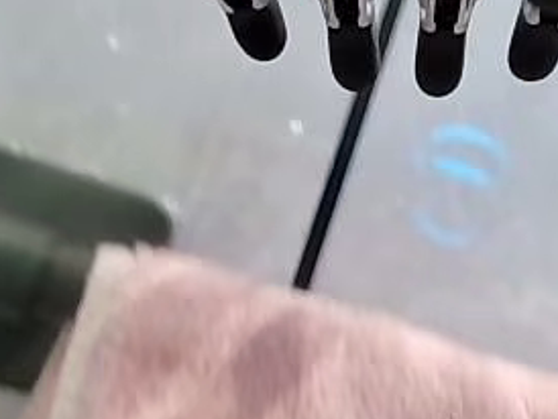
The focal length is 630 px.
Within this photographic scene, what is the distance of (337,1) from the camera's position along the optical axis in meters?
0.147

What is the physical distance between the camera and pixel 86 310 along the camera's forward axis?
0.179 metres

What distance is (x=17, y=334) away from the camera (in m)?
0.210

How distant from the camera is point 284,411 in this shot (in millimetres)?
175

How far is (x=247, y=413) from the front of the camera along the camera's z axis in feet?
0.574

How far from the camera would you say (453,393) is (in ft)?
0.571
